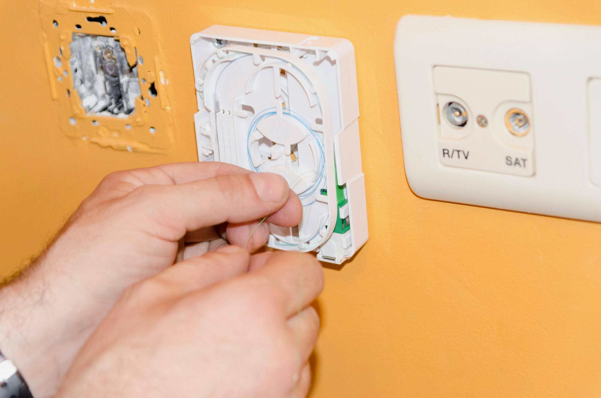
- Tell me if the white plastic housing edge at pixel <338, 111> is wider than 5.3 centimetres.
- Yes.
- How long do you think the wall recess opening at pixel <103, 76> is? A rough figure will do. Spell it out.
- Five centimetres.
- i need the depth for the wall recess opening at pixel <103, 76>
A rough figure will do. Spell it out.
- Fifty-two centimetres.
